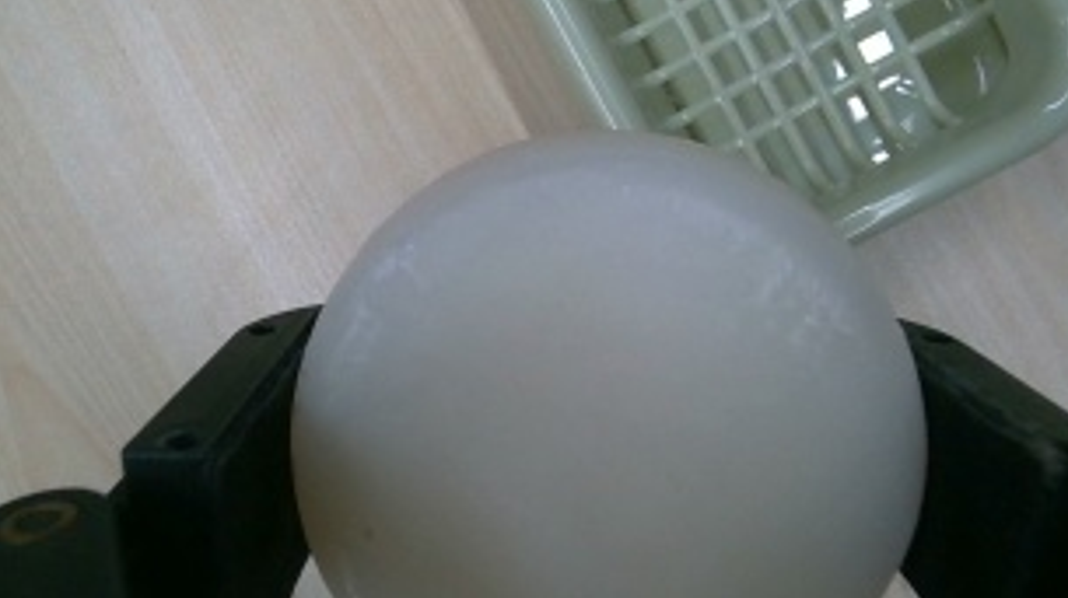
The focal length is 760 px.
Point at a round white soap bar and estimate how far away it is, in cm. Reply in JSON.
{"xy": [611, 410], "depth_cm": 7.2}
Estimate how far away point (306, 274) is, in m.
0.180
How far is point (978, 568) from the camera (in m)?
0.073
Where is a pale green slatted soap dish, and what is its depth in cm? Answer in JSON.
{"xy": [835, 26], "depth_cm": 15.7}
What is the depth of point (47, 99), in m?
0.182
